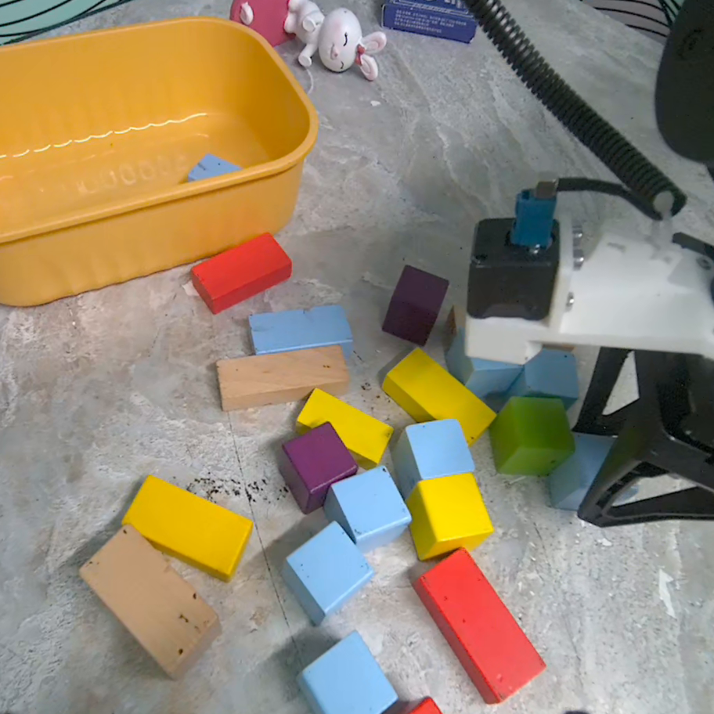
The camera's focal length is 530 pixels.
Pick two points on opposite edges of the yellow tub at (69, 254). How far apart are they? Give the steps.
Physical size ≈ 16.8 cm
Edge pixels: (83, 34), (129, 280)
Size in pixels = sqrt((129 - 83)^2 + (280 - 34)^2) = 250 px
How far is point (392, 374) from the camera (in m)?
0.309
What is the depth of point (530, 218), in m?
0.201
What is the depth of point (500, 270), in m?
0.204
